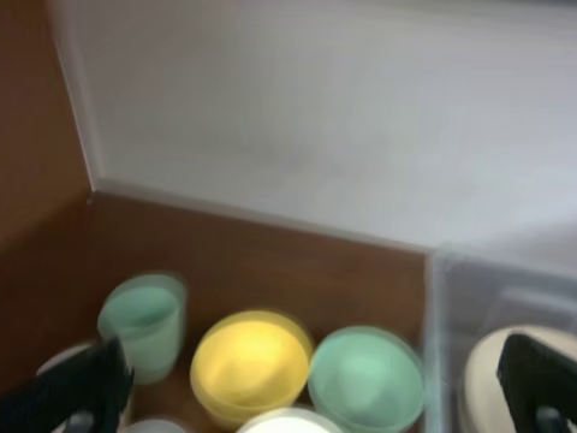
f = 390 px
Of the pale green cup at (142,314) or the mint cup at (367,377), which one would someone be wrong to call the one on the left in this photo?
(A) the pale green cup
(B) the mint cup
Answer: (B)
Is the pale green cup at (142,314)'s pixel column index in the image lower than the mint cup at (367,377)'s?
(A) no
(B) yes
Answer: (B)
